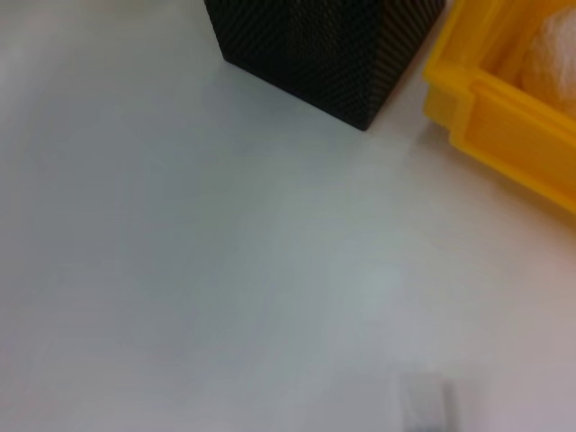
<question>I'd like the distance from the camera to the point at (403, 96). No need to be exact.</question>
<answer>23 centimeters.</answer>
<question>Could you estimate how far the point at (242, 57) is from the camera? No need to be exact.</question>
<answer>23 centimeters.</answer>
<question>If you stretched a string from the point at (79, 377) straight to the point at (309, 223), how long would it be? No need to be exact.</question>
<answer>10 centimeters.</answer>
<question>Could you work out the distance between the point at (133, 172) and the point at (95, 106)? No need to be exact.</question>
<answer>4 centimeters.</answer>
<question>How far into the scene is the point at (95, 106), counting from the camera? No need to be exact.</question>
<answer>24 centimeters.</answer>
